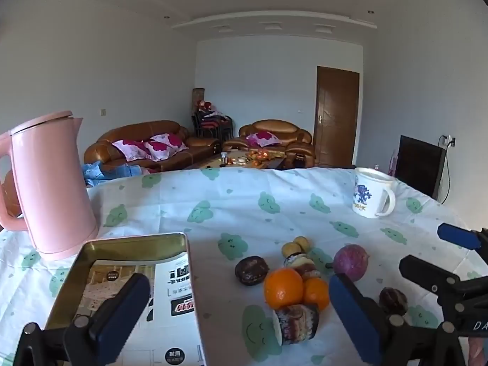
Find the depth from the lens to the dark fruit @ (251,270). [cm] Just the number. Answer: 24.9
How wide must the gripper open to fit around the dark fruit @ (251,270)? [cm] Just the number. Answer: 3.9
